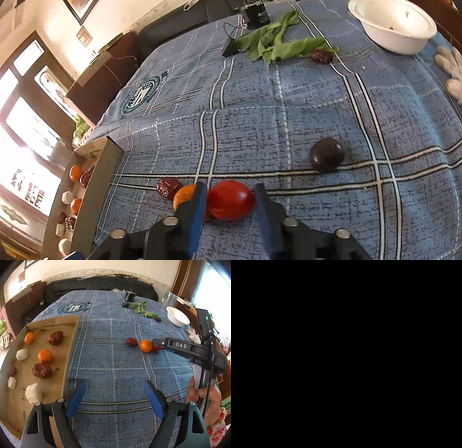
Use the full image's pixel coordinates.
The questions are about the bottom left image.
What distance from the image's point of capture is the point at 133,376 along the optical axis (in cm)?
16.9

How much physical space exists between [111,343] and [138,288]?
1283 mm

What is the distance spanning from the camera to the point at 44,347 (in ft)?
0.55

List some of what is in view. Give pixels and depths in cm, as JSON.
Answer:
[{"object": "cardboard tray", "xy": [69, 352], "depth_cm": 13.3}, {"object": "table", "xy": [115, 369], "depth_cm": 17.3}]

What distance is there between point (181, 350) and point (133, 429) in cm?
15.0

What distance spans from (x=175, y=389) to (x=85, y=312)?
0.37 meters

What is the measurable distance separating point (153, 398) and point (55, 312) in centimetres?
41.9

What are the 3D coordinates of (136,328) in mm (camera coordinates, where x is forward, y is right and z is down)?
(256, 66, -86)

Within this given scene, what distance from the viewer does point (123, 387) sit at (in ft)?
0.50

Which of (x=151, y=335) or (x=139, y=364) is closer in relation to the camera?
(x=139, y=364)

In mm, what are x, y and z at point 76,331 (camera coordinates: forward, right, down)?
(180, -87, -57)

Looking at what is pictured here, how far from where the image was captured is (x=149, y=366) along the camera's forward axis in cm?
19.0

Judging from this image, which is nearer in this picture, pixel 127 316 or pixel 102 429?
pixel 102 429

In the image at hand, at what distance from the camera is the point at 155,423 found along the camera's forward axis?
11.6 cm

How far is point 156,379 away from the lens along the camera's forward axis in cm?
17.2

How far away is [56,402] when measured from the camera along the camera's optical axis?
0.204 feet

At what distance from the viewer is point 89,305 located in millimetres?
338

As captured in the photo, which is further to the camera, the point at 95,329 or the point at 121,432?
the point at 95,329
